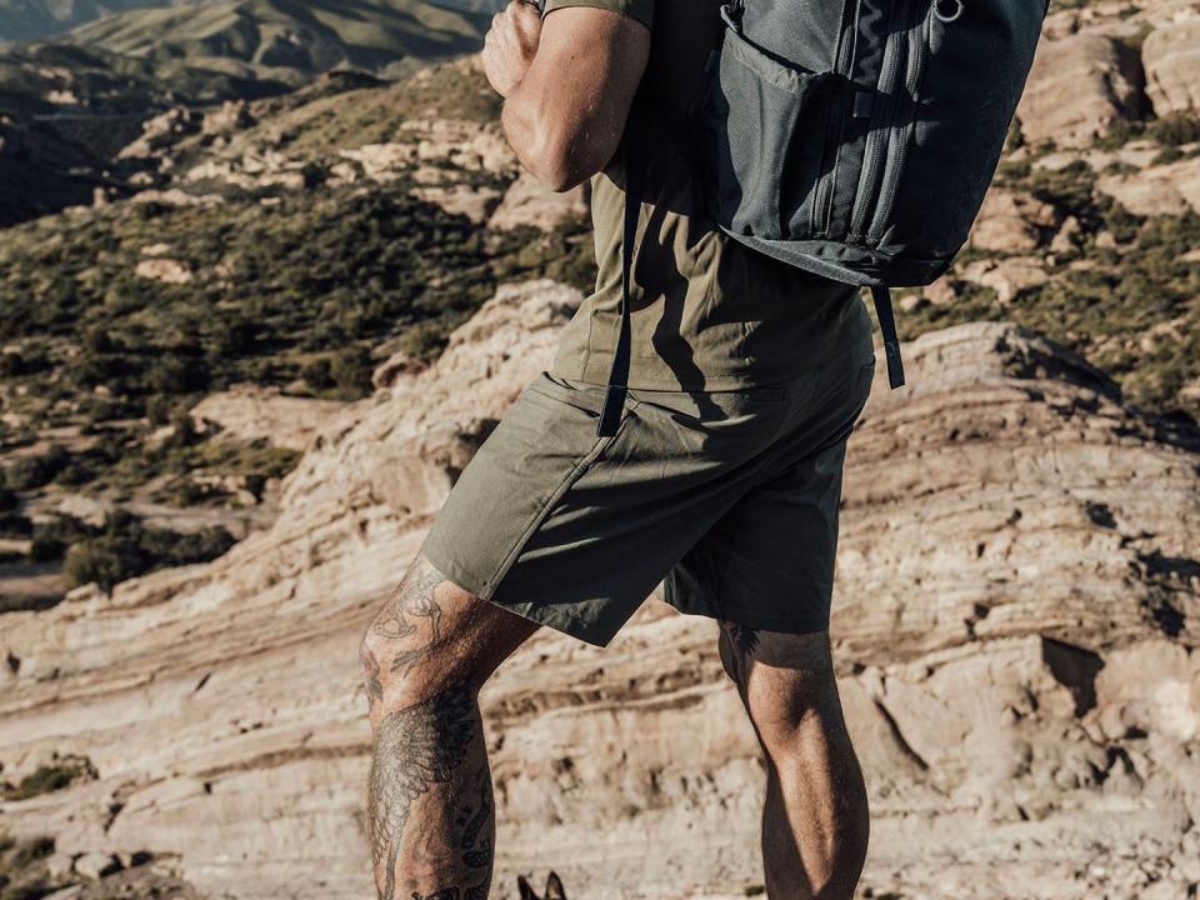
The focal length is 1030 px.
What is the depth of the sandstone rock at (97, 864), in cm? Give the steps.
Edge pixels: (74, 871), (119, 859)
Actual span: about 27.9 cm
Span in the image = sqrt((119 - 74)^2 + (871 - 859)^2) = 47 px
Distance from the camera = focal length * actual span / span in the image = 1030 * 27.9 / 47 = 611.4 cm
